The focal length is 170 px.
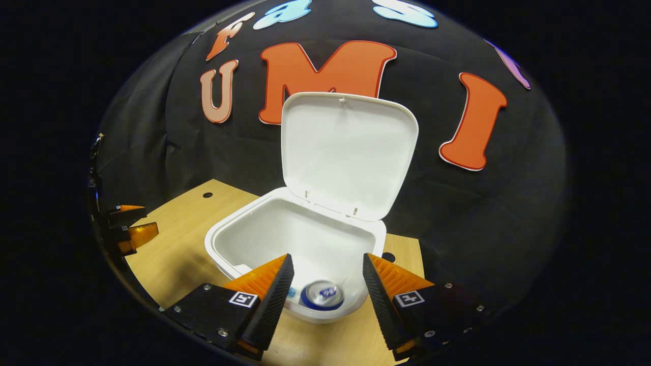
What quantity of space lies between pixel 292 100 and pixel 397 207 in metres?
0.443

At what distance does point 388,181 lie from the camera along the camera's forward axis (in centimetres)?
20.5

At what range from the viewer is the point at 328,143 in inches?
8.60

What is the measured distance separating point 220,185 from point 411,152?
89.0cm

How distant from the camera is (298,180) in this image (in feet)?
0.913

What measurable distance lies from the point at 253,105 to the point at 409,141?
0.458m

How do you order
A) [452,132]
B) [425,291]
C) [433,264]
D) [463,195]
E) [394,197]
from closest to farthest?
[425,291]
[394,197]
[452,132]
[463,195]
[433,264]

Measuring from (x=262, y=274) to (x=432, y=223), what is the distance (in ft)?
1.816

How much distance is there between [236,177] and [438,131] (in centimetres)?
79.9

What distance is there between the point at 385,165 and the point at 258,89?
1.412ft

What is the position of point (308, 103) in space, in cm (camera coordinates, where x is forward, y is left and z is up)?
(19.5, 2.5, 13.2)

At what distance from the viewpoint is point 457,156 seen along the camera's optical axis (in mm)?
301

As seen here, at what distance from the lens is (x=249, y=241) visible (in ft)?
0.813

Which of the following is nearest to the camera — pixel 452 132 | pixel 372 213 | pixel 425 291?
pixel 425 291

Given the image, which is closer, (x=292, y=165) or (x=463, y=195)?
(x=292, y=165)

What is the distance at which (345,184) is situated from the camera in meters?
0.241

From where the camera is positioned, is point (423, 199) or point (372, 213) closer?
point (372, 213)

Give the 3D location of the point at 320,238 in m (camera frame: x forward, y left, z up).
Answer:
(0.310, 0.013, -0.113)

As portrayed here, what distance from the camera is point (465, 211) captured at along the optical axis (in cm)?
37.6

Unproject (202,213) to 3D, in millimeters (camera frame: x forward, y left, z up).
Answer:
(540, 533, -124)

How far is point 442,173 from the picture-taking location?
13.78 inches

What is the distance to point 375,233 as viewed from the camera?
22.6 centimetres
